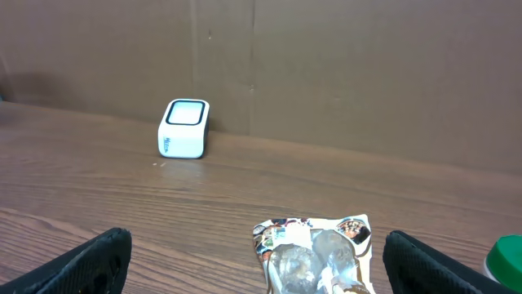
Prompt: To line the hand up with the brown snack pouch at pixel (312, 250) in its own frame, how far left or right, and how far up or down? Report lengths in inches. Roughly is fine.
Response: Move the gripper 2 in to the right and 6 in down.

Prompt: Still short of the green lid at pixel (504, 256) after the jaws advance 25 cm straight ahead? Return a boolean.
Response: false

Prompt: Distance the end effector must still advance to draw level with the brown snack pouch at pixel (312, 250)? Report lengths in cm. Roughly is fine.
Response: It's 15 cm.

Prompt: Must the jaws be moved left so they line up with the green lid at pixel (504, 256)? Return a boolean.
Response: false

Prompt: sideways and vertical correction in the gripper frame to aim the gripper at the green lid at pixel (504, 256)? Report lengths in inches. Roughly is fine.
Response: To center the green lid at pixel (504, 256) on the tool axis, the gripper moves 9 in to the right and 5 in down.

